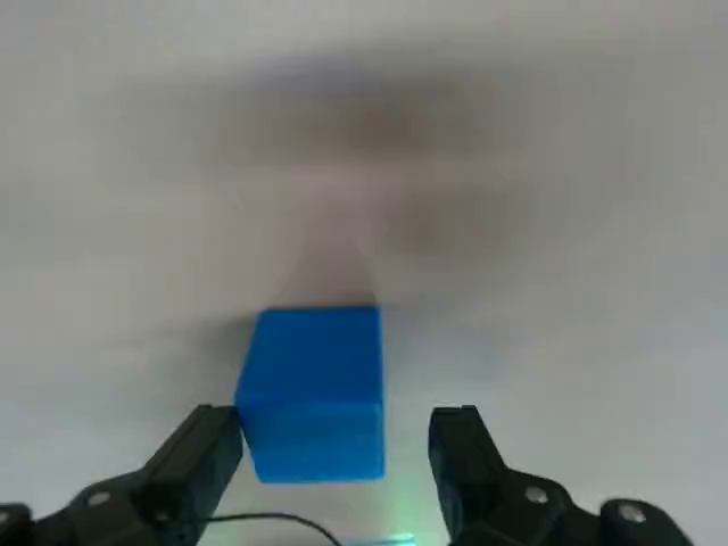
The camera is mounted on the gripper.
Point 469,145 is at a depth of 0.146m.
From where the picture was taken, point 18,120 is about 0.140m away.
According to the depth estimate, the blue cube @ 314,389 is 0.142m from the camera.
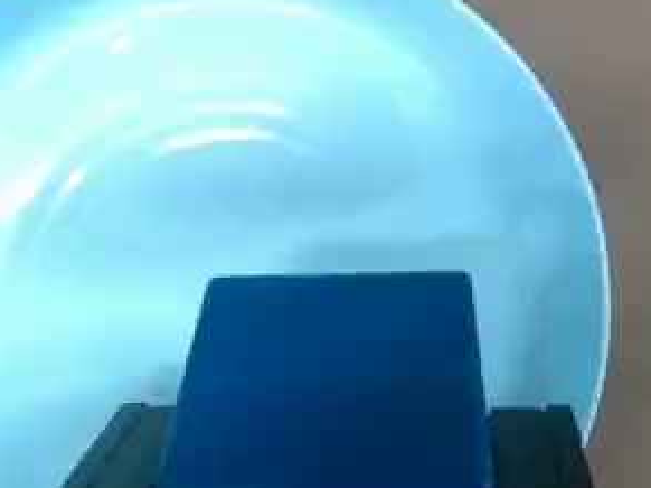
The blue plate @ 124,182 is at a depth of 0.217m.
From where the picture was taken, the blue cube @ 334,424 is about 0.126m away.
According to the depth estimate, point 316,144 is 0.222m from the camera.
